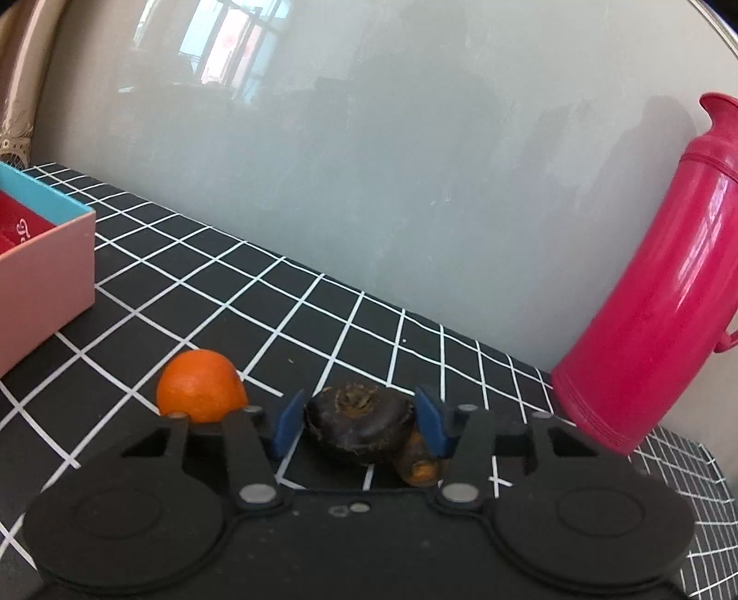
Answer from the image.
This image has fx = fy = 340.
> Compute the depth of the surface at (90, 221) in camera coordinates. Report lengths in cm. Leave out the unit.
12.6
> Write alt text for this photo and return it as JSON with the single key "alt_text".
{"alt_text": "A black gripper around a dark brown item on a black and white grid surface, with an orange fruit, a pink box and a bright pink flask nearby."}
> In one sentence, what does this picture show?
It shows a gripper's view of a dark brown, fruit-like item on a grid-patterned tabletop, with an orange fruit, an open box and a tall pink container around it.
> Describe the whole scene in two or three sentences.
A black gripper with blue pads is positioned around a dark brown, roundish item on a black surface with a white grid pattern. A small orange fruit sits to the left, near a pink and light blue box, and a bright pink flask-like container stands on the right. Behind them is a shiny grey wall with a window reflected in it.
> Which is farther away in this picture, the dark brown wrinkled fruit at pixel (360, 429) or the surface at (524, 279)?
surface at (524, 279)
> In terms of depth, which comes first from the camera: the surface at (393, 280) or the surface at (175, 444)?
surface at (175, 444)
